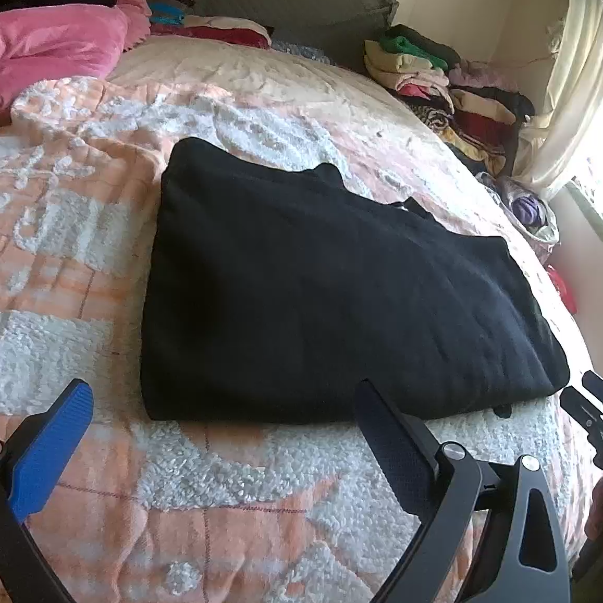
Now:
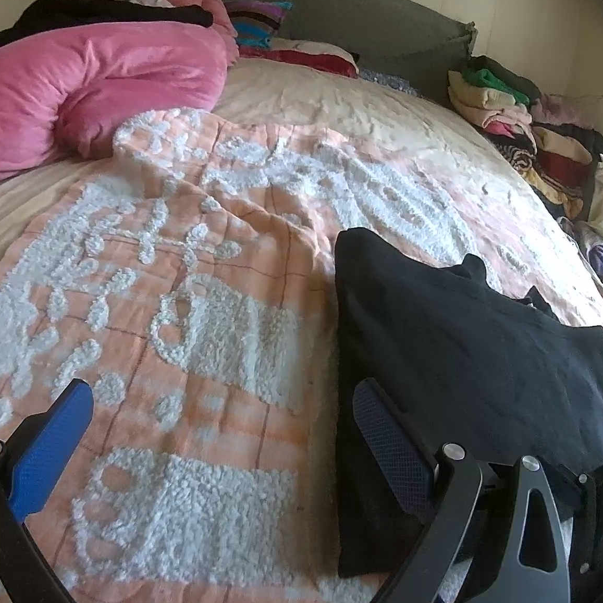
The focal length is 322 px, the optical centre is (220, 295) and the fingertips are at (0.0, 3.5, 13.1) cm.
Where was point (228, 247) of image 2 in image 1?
[84, 170]
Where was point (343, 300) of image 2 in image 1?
[163, 189]
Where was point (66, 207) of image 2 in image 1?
out of view
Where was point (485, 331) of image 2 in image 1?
[329, 216]
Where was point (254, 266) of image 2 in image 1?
[101, 179]
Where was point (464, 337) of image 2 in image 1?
[295, 216]
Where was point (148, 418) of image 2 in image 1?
[1, 288]
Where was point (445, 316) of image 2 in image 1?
[274, 199]
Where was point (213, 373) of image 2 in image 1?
[53, 252]
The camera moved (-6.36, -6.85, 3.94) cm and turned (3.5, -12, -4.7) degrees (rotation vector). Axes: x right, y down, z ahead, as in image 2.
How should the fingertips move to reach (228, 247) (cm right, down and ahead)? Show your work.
Same point in image 1: (84, 170)
Lens distortion: too large to triangulate
Depth by eye ≈ 24.4 cm
Right of the camera = (x - centre x) × depth / focal length = (228 - 220) × 24.4 / 322 = 0.6 cm
Down from the camera = (y - centre y) × depth / focal length = (247 - 295) × 24.4 / 322 = -3.6 cm
Offset = (right, down, depth) - fingertips = (0.6, -3.6, 24.4) - (0.0, 3.5, 13.1) = (0.6, -7.1, 11.3) cm
Between the fingers? no
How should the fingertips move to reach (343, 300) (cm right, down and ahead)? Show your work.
Same point in image 1: (163, 189)
Lens distortion: too large to triangulate
Depth by eye ≈ 19.0 cm
Right of the camera ≈ 7.6 cm
Down from the camera ≈ 0.4 cm
Offset = (right, down, depth) - fingertips = (7.6, 0.4, 19.0) - (0.0, 3.5, 13.1) = (7.6, -3.1, 5.9) cm
Between the fingers? no
